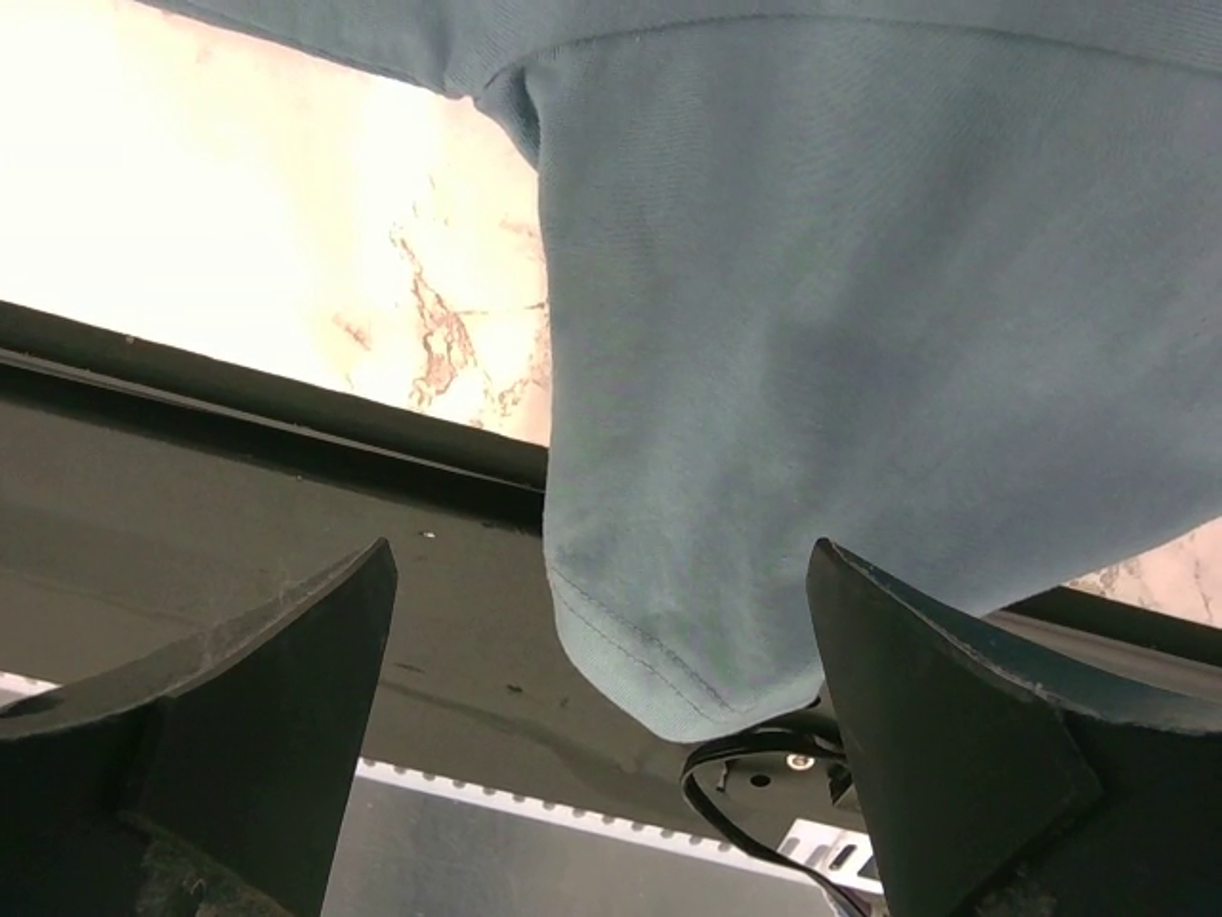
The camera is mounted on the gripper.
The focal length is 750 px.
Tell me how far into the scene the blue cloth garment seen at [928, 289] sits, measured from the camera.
around 6.1 inches

